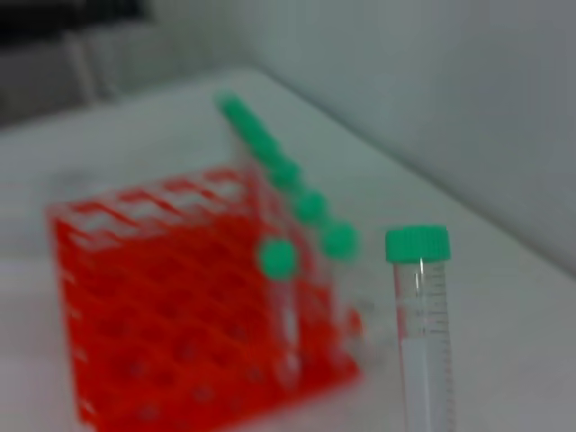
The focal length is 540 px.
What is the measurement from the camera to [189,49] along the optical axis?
0.946 meters

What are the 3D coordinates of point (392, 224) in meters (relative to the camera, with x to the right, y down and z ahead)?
(0.086, 0.006, 0.473)

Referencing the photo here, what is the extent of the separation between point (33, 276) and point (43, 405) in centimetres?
11.5

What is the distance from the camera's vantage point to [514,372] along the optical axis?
0.362 meters

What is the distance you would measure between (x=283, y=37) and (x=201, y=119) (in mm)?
153

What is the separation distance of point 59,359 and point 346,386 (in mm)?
196

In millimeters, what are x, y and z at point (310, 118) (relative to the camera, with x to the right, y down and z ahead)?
(18, -113, 620)

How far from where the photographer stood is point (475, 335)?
383 mm

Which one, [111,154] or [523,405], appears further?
[111,154]

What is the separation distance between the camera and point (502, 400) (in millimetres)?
347

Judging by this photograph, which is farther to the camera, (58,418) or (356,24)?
(356,24)

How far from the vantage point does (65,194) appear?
1.692 ft

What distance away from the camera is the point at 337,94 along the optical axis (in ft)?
2.043

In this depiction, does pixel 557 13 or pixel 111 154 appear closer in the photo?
pixel 557 13

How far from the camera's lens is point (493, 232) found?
0.460 m

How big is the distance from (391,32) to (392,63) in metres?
0.029

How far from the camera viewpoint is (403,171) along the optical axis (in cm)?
53.4

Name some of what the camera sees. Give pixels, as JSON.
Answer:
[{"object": "rack", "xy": [172, 315]}, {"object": "tube", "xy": [423, 334]}]
